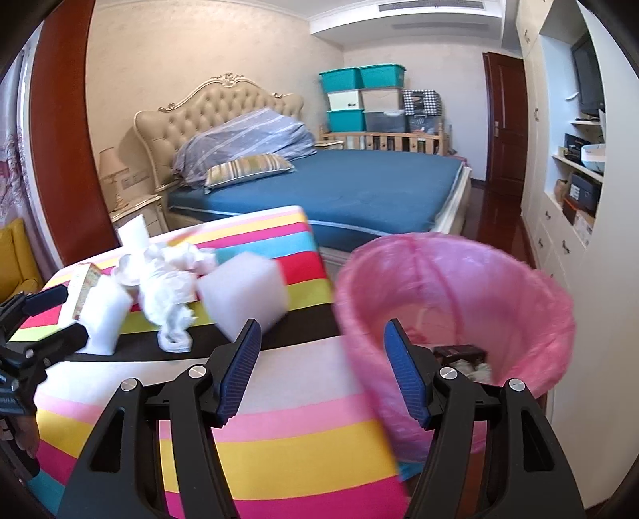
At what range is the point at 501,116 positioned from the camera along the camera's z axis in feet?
7.25

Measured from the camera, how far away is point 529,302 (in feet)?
0.67

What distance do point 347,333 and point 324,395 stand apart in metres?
0.05

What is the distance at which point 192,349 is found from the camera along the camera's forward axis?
0.678 feet

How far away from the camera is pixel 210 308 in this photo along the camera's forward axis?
0.676 feet

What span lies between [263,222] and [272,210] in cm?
6.1

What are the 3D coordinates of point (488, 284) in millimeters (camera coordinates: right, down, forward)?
(217, 26, 268)

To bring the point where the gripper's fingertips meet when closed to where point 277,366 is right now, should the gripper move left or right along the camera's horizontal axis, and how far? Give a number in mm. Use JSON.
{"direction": "left", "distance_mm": 38}

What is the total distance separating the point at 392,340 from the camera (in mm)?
105

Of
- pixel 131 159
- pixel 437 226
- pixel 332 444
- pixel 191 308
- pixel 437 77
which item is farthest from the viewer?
pixel 437 77

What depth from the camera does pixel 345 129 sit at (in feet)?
10.30

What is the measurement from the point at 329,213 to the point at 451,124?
11.176ft

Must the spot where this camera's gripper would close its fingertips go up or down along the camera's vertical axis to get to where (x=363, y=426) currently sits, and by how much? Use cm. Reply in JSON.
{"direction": "down", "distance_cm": 7.4}

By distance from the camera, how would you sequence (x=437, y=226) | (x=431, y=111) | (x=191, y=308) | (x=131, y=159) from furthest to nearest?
(x=431, y=111)
(x=131, y=159)
(x=437, y=226)
(x=191, y=308)

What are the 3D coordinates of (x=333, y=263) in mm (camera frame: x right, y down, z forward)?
(43, -3, 952)

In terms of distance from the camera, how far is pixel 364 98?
272.6cm

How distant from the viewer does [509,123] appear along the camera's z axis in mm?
2188

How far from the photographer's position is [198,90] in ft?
5.37

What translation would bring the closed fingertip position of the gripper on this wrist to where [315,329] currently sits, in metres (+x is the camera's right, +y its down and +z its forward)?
(-0.007, 0.024, 0.092)

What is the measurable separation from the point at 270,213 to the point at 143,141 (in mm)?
1862

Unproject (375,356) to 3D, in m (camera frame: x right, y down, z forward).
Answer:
(0.035, 0.061, 0.152)

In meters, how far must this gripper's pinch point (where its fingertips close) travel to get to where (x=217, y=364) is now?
0.06

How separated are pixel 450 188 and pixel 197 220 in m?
1.54

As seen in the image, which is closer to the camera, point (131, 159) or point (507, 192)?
point (131, 159)

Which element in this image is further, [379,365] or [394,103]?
[394,103]

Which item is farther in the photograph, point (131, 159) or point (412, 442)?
point (131, 159)

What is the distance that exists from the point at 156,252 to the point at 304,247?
0.702 ft
